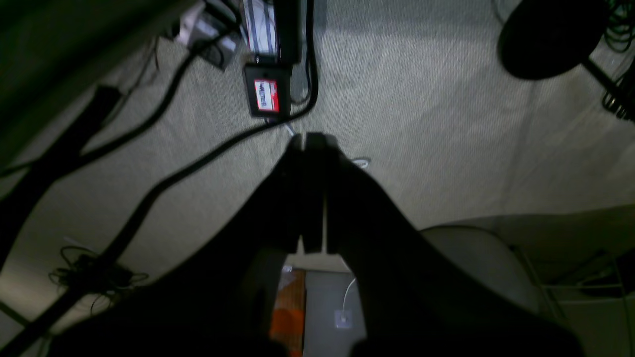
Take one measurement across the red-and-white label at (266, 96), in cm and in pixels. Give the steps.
Actual size ≈ 6.7 cm
Endpoints: (265, 80), (268, 110)
Size in the image = √((268 - 265)² + (110 - 80)²) = 30 px
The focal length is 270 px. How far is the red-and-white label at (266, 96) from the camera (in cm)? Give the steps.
Depth = focal length · actual size / size in the image = 270 · 6.7 / 30 = 60.3 cm
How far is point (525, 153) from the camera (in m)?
0.765
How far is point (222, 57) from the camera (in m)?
0.589
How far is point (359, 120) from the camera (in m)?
0.696
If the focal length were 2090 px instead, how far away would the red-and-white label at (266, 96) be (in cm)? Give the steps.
Depth = focal length · actual size / size in the image = 2090 · 6.7 / 30 = 466.8 cm
